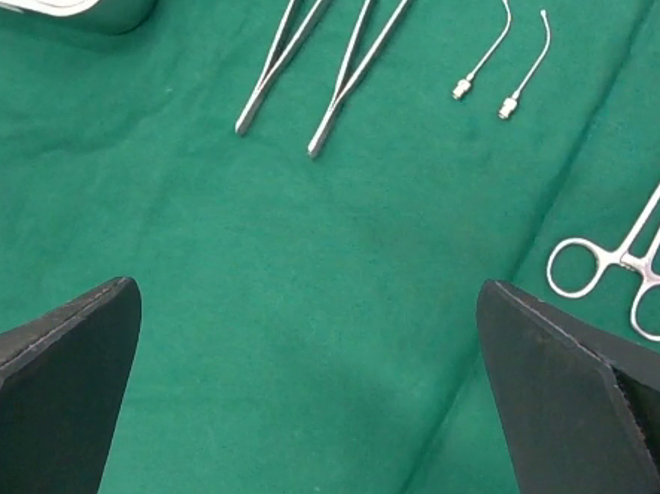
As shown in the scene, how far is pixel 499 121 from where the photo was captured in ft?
0.86

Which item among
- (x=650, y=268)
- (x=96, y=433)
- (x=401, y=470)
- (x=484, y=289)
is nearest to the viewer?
(x=96, y=433)

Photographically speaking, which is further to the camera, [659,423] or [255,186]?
[255,186]

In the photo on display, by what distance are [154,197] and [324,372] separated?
12.7 cm

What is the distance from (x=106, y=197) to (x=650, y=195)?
0.26 metres

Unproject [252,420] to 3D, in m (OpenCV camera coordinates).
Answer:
(-0.037, 0.082, 0.284)

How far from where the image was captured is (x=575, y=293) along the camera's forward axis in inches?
9.76

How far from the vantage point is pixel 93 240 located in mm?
315

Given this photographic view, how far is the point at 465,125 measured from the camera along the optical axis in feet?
0.87

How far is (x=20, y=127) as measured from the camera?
0.33 meters

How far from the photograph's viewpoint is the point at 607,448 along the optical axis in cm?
8.5

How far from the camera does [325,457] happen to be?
273mm

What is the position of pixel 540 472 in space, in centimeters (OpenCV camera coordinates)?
(3.8, 4.1, 11.1)

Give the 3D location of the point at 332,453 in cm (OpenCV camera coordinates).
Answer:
(0.1, 9.3, 27.2)

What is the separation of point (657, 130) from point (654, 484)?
213mm

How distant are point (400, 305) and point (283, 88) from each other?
12.2cm

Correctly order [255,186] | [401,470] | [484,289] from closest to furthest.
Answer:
[484,289] → [401,470] → [255,186]

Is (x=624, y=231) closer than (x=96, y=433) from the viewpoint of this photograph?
No

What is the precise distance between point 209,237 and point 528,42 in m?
0.18

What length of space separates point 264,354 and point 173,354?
0.05 metres

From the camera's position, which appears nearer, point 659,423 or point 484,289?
point 659,423

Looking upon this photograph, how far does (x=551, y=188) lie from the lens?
0.836 ft

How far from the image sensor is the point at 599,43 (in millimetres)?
253
